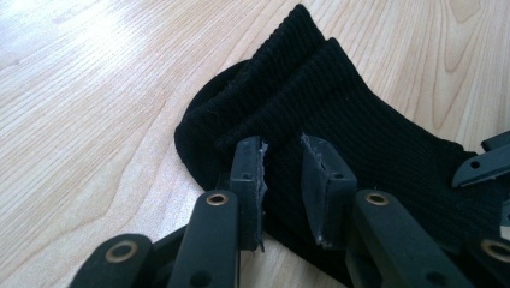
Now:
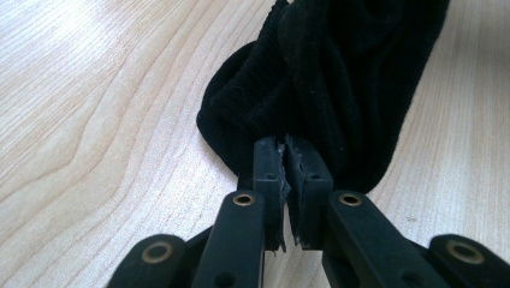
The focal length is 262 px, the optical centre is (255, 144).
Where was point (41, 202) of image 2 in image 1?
[75, 256]
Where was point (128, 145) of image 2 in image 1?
[164, 197]
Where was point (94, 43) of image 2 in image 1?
[134, 84]
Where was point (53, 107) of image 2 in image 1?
[92, 151]
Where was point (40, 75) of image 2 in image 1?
[81, 116]
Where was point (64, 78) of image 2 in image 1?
[104, 120]
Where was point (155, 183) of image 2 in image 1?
hidden
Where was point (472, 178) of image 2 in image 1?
out of view
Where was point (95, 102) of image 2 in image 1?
[133, 147]
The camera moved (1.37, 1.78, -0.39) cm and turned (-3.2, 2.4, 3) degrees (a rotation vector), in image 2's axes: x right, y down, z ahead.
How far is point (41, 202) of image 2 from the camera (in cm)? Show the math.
Match in image 1: (75, 256)
Lens distortion: small
Without the rotation = (75, 256) rotated by (3.2, -2.4, -3) degrees = (69, 252)
Disparity in y = 252 - 202 = 50 px
Pixels from centre = 252 - 144 = 108 px
Depth = (focal length * move down - pixels from centre * move ahead) / disparity = (262 * 1.78 - 108 * (-0.39)) / 50 = (466.36 - (-42.12)) / 50 = 508.48 / 50 = 10.2 cm
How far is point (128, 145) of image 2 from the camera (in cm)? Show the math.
Match in image 1: (164, 197)
Lens distortion: small
Without the rotation = (164, 197) rotated by (3.2, -2.4, -3) degrees = (155, 188)
Disparity in y = 188 - 145 = 43 px
Pixels from centre = 188 - 144 = 44 px
Depth = (focal length * move down - pixels from centre * move ahead) / disparity = (262 * 1.78 - 44 * (-0.39)) / 43 = (466.36 - (-17.16)) / 43 = 483.52 / 43 = 11.2 cm
